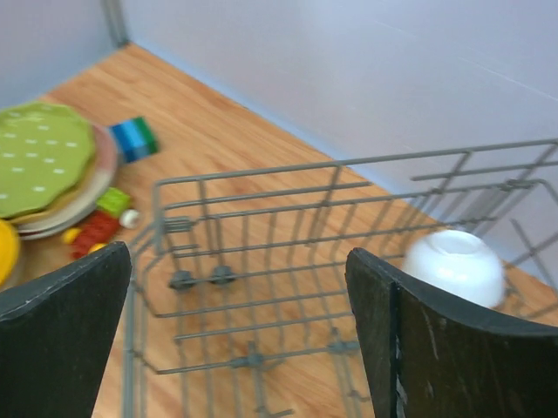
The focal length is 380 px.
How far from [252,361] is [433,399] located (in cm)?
39.5

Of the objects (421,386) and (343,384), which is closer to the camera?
(421,386)

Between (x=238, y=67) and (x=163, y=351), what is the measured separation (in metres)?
0.471

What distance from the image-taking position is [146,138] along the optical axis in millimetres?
588

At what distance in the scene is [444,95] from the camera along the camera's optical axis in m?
0.472

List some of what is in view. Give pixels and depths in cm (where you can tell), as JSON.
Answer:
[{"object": "grey wire dish rack", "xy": [216, 275]}, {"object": "white bowl", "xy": [453, 264], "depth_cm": 43.2}]

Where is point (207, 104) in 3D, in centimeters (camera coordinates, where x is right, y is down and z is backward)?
(-13.3, -19.4, -68.8)

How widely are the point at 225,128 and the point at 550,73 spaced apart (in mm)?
455

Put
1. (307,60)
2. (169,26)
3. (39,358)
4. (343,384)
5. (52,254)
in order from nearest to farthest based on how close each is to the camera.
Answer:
(39,358), (343,384), (52,254), (307,60), (169,26)

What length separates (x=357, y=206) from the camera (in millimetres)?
593

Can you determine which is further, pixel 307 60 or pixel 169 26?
pixel 169 26

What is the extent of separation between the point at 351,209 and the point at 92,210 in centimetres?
36.1

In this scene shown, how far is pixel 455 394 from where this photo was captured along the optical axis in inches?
2.79

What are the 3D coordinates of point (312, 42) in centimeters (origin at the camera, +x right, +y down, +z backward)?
(4.7, -23.6, -53.0)

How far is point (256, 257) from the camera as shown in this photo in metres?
0.529

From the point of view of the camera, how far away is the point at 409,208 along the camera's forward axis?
603 millimetres

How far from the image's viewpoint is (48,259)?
492 millimetres

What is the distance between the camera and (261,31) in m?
0.568
